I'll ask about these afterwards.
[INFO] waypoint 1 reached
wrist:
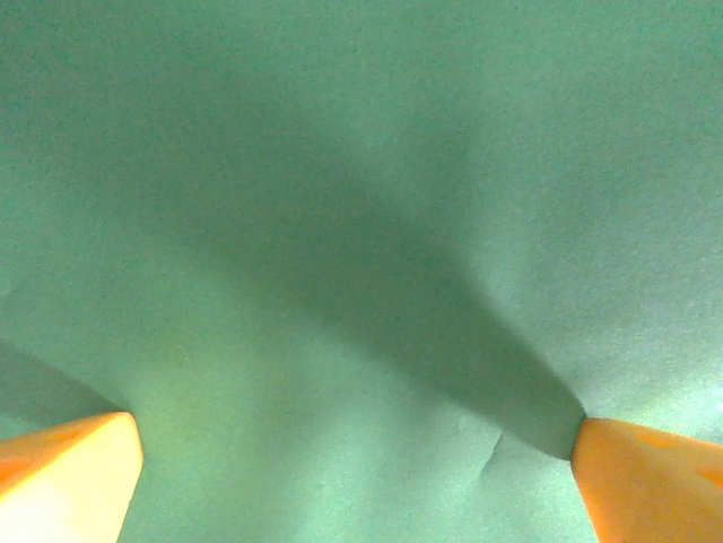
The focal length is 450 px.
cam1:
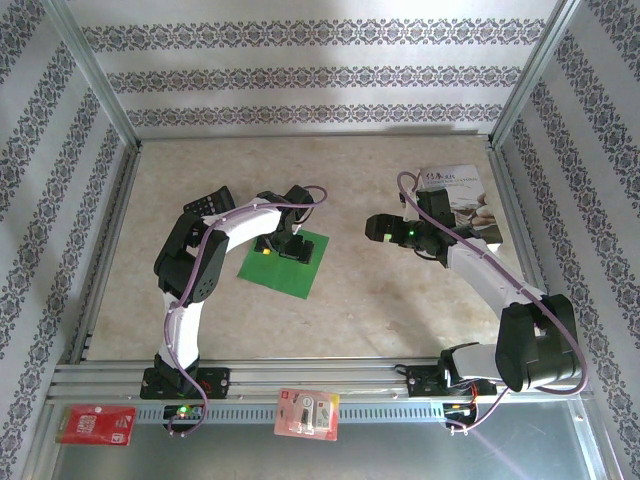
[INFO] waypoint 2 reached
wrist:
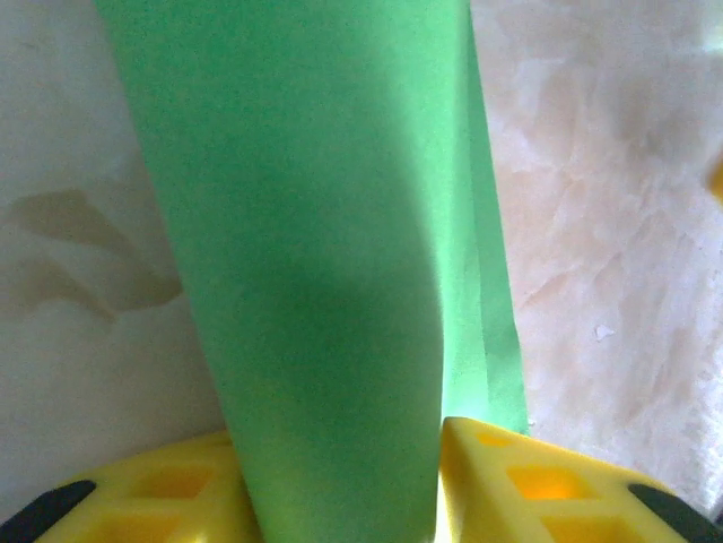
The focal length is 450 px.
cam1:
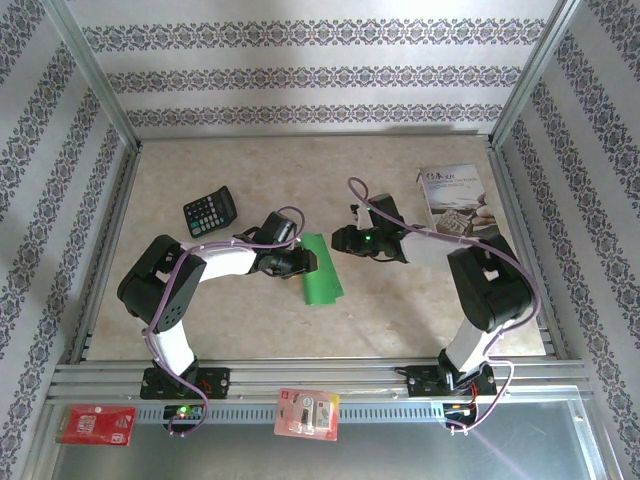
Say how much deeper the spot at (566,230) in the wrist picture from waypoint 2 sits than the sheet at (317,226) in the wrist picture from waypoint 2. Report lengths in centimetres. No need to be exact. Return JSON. {"result_cm": 7}
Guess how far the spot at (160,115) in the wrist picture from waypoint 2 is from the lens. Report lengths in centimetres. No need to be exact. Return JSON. {"result_cm": 6}
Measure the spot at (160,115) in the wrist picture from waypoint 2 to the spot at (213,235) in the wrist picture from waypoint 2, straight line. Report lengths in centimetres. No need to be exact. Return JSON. {"result_cm": 2}
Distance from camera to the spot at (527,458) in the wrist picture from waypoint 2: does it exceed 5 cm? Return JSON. {"result": true}
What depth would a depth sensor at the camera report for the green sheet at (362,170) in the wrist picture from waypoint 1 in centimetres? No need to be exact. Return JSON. {"result_cm": 7}
